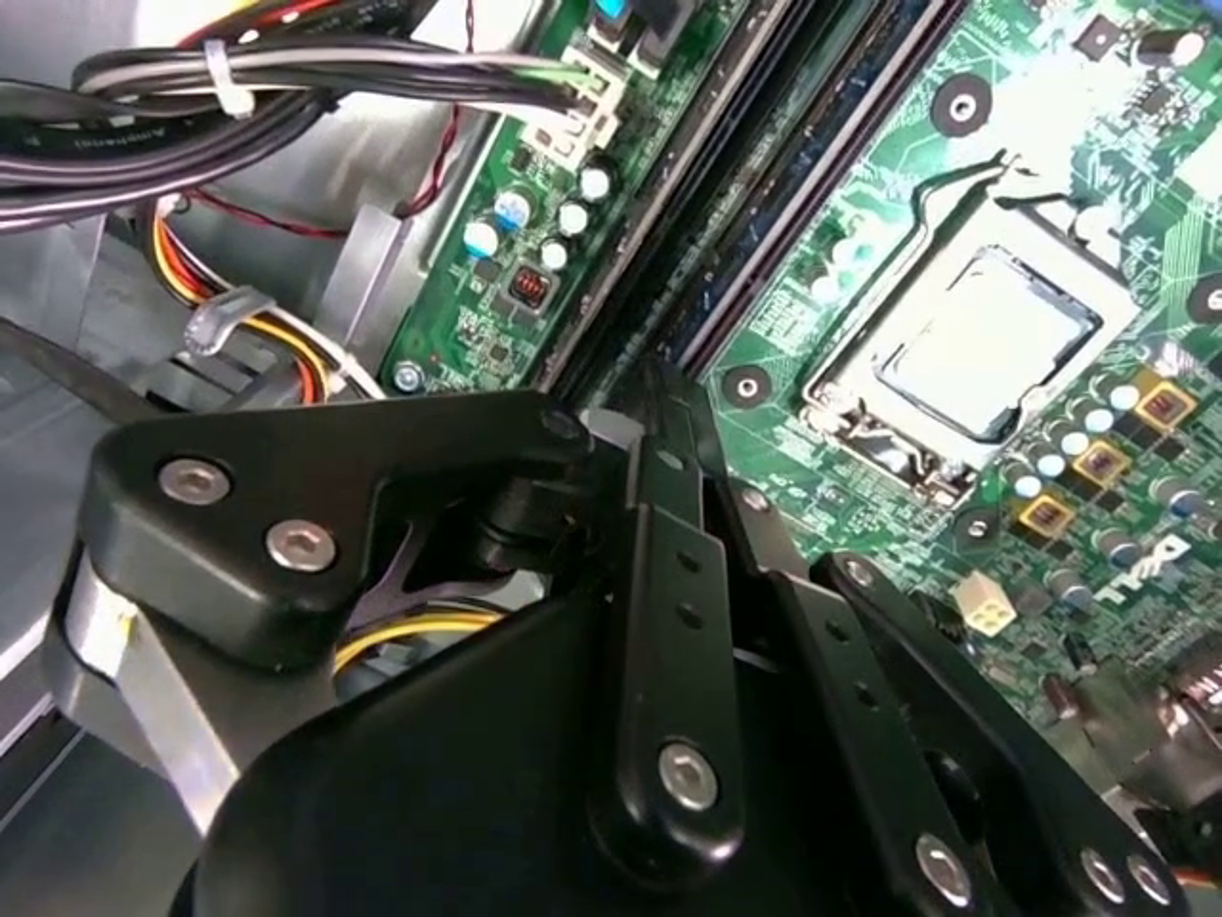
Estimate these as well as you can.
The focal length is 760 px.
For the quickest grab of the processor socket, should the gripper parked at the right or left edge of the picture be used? Right.
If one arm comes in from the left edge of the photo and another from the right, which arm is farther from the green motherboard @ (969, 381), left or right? Left.
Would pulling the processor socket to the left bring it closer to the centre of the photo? Yes.
